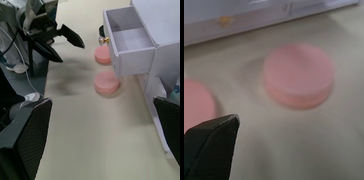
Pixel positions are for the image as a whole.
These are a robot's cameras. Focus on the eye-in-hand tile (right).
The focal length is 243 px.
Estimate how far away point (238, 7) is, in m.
0.192
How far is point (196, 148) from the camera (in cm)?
6.6
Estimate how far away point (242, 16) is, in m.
0.202
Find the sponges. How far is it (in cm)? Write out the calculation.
Pixel: (298, 73)
Opposite edges: (263, 72), (333, 80)
Size in the image = √((333 - 263)² + (80 - 72)²) = 70 px
Real size ≈ 5.3 cm
Depth = focal length · real size / size in the image = 243 · 5.3 / 70 = 18.4 cm
